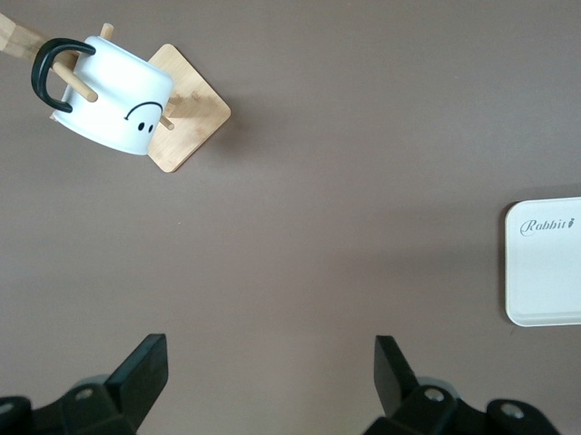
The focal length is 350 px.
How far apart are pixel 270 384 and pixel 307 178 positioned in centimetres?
39.4

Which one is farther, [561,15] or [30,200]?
[30,200]

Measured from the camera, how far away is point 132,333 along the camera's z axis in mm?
667

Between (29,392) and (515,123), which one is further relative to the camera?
(29,392)

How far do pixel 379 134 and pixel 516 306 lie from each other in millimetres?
382

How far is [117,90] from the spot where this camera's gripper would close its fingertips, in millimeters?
281

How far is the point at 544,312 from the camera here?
60.8cm

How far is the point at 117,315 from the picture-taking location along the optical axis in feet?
2.180

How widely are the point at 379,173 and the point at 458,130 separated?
14.9 centimetres

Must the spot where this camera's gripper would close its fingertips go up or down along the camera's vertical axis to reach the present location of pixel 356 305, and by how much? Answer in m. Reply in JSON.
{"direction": "down", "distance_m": 0.090}

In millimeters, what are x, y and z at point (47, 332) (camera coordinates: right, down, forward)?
(-478, 216, 678)

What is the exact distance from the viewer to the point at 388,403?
0.128 m

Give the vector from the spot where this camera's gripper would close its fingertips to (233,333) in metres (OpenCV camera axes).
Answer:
(-0.101, 0.146, 0.490)

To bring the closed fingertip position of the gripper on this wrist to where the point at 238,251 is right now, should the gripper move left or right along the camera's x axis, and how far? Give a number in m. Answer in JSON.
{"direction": "left", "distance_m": 0.089}

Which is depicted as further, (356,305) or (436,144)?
(356,305)

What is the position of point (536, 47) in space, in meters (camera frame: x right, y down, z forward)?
(0.392, -0.280, 0.562)

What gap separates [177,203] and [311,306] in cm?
30.6

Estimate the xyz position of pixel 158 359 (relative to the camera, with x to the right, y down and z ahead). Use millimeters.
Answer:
(-55, 57, 143)

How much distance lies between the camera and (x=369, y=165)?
0.602 meters

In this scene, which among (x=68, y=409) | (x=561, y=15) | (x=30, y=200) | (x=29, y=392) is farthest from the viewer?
(x=29, y=392)

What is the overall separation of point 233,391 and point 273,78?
0.579 meters

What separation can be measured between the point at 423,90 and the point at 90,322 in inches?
29.05

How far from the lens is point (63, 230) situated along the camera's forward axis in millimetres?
651

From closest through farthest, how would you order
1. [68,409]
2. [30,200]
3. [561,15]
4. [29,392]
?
[68,409], [561,15], [30,200], [29,392]

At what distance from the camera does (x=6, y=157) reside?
2.102 feet

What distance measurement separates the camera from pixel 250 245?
0.632 meters

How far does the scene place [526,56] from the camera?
56.5cm
